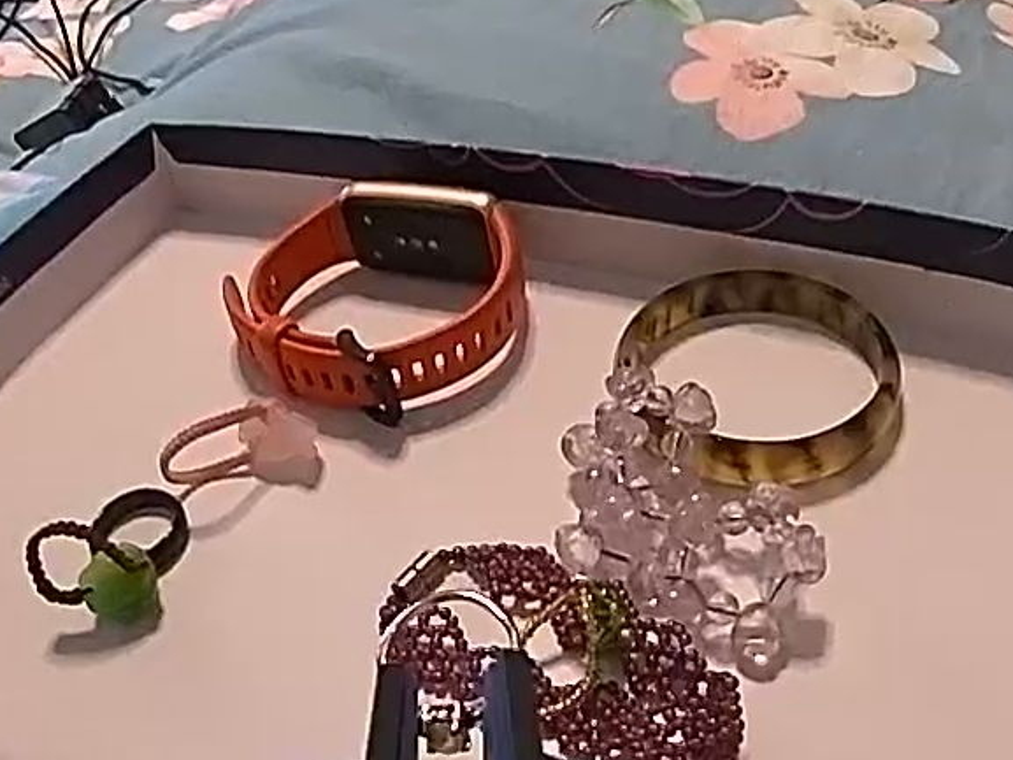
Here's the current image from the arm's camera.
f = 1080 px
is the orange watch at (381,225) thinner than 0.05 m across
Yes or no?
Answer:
No
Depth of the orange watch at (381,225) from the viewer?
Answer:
Roughly 10.4 in
